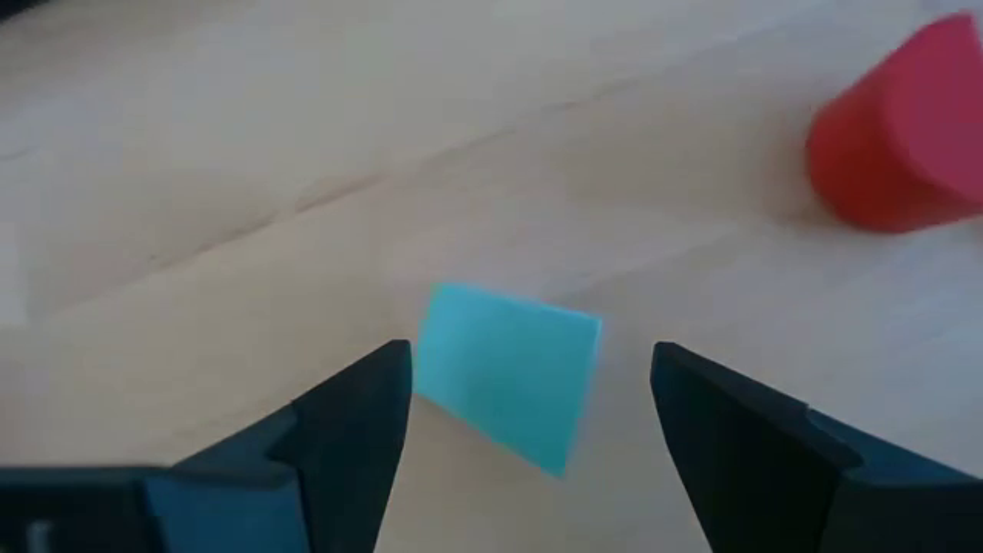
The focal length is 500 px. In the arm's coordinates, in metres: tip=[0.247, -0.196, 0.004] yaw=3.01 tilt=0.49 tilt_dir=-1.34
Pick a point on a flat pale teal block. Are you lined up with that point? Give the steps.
Flat pale teal block: at (507, 377)
Where the gripper would land: (536, 356)
Gap right in the image ≈ -0.005 m
Gap up in the image ≈ -0.005 m
Image right, in the arm's axes = (cos(yaw), sin(yaw)) = (cos(3.01), sin(3.01)) = (-0.991, 0.131)
Image up, in the arm's axes = (-sin(yaw), cos(yaw)) = (-0.131, -0.991)
Move = gap right × image right + gap up × image up = -0.005 × (-0.991, 0.131) + (-0.005) × (-0.131, -0.991) = (0.006, 0.004) m
New position = tip + move = (0.247, -0.196) + (0.006, 0.004) = (0.253, -0.192) m
Length of the move = √(0.006² + 0.004²) = 0.007 m
Lined up (within 0.02 m)? 0.007 < 0.02, so yes
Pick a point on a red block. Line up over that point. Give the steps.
Red block: at (900, 146)
Where the gripper would land: (536, 356)
Gap right in the image ≈ 0.070 m
Gap up in the image ≈ 0.040 m
Image right, in the arm's axes = (cos(yaw), sin(yaw)) = (cos(3.01), sin(3.01)) = (-0.991, 0.131)
Image up, in the arm's axes = (-sin(yaw), cos(yaw)) = (-0.131, -0.991)
Move = gap right × image right + gap up × image up = 0.070 × (-0.991, 0.131) + 0.040 × (-0.131, -0.991) = (-0.075, -0.030) m
New position = tip + move = (0.247, -0.196) + (-0.075, -0.030) = (0.172, -0.226) m
Length of the move = √((-0.075)² + (-0.030)²) = 0.081 m
Lined up already (within 0.02 m)? 0.081 ≥ 0.02, so no
